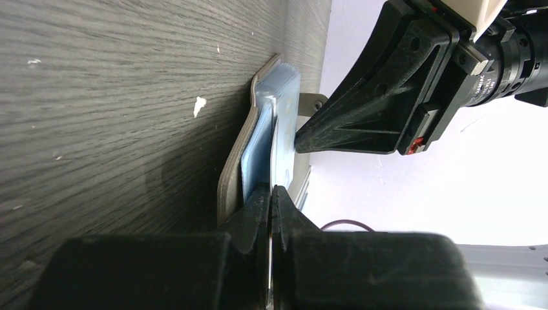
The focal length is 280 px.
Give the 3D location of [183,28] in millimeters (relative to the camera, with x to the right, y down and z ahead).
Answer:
(-30, -43, 92)

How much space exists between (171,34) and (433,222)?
2.332 feet

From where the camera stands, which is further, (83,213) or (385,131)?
(385,131)

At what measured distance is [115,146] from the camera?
0.07 m

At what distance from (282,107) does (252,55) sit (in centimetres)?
3.5

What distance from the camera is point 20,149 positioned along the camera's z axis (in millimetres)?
50

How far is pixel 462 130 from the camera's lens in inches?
22.64

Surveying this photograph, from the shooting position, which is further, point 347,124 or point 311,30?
point 311,30

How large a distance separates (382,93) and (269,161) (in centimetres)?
8.9

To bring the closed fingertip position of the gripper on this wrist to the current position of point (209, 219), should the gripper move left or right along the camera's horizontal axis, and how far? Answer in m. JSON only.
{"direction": "left", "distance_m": 0.030}

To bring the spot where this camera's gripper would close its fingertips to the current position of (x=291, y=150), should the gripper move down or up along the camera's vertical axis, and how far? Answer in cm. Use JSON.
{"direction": "up", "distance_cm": 2.3}

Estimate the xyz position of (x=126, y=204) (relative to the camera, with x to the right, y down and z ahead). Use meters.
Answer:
(-0.042, 0.014, 0.080)

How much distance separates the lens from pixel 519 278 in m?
0.29

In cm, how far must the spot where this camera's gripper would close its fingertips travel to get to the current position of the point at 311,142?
7.9

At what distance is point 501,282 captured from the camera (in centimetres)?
29.4

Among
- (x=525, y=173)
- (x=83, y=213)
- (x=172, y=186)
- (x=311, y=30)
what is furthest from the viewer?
(x=525, y=173)

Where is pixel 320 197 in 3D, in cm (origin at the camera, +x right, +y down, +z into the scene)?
(11.6, 10.3, 70.0)

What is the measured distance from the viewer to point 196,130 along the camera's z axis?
0.11m

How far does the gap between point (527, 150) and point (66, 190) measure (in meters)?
0.74

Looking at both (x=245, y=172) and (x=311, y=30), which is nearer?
(x=245, y=172)

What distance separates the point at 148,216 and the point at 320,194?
0.63 meters

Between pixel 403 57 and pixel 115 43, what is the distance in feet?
0.51

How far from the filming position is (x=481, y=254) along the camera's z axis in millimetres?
319

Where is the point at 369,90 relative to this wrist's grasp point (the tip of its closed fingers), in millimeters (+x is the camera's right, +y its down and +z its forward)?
(66, -62, 38)

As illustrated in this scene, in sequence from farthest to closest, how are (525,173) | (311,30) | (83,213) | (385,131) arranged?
(525,173) → (311,30) → (385,131) → (83,213)

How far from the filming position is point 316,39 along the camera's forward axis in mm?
425

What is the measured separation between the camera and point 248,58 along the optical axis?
157 millimetres
